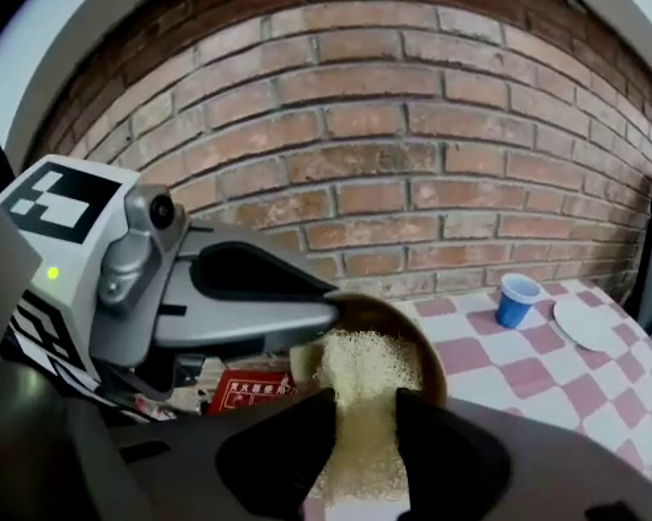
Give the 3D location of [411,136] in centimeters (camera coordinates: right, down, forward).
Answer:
(12.2, -19.6, 27.2)

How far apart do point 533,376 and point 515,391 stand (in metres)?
0.050

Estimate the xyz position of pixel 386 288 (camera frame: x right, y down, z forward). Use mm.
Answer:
(124, 56, 398)

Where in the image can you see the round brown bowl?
(425, 354)

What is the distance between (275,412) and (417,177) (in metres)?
0.347

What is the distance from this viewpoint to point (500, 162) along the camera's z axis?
0.257 metres

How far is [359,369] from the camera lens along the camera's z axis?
9.9 cm

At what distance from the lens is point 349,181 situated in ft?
1.037

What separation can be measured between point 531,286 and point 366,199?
33.8 centimetres

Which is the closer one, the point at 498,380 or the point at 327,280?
the point at 327,280

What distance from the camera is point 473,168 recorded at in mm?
272

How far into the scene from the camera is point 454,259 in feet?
1.148

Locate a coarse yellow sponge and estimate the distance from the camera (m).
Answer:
(359,373), 0.097 m

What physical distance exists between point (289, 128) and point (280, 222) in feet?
0.499

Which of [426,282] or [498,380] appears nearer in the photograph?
[498,380]

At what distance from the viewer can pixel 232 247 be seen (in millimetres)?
129

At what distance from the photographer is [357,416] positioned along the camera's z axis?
84mm

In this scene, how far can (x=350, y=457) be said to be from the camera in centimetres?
7.3
